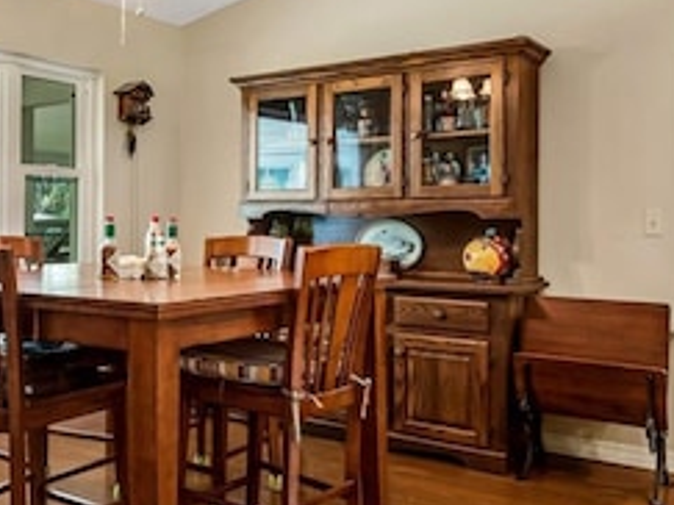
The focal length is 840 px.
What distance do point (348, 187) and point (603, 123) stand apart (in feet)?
4.06

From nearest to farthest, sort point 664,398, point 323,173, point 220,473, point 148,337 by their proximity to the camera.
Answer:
point 148,337
point 220,473
point 664,398
point 323,173

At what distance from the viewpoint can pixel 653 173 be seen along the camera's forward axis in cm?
414

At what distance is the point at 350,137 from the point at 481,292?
1086 millimetres

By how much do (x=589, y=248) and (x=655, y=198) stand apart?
0.37 metres

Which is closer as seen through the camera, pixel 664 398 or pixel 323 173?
pixel 664 398

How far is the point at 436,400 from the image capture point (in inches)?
162

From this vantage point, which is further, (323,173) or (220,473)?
(323,173)

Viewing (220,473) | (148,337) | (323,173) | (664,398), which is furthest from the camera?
(323,173)

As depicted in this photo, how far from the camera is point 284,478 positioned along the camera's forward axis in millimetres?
2523

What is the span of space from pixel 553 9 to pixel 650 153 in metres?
0.84

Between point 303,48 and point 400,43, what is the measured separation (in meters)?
0.62

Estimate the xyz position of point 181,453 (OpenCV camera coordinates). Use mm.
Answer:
(-507, 639, 2672)

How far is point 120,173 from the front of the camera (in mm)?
4950

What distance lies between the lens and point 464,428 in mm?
4059

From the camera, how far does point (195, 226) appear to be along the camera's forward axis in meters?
5.38

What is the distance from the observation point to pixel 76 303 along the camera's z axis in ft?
7.02

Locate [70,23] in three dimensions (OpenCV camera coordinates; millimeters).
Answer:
(-1514, -1303, 4507)

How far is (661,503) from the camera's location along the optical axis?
12.1ft

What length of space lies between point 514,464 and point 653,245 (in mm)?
1180

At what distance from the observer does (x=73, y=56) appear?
14.9 ft

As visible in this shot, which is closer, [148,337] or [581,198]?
[148,337]

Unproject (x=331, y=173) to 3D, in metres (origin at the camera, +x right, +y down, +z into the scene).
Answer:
(-0.05, -0.43, 4.51)
